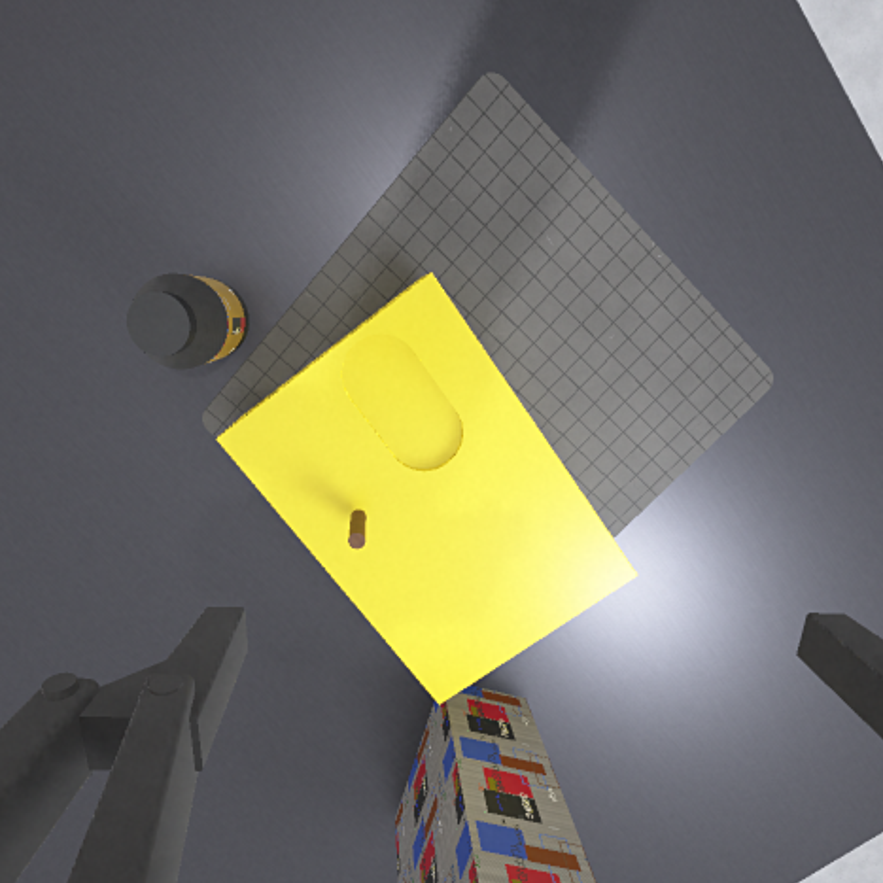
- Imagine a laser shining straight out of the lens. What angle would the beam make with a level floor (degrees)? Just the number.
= 77
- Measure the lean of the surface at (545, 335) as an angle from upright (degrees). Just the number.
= 90
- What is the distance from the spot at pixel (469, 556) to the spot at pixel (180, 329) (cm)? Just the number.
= 19.8
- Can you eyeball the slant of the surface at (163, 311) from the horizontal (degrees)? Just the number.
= 0
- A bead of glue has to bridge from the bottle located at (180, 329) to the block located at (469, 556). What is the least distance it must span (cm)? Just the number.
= 3.5
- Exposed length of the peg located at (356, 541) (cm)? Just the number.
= 3.9
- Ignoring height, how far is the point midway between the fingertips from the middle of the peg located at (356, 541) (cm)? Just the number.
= 6.9
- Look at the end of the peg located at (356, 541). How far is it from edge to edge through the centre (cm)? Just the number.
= 0.9
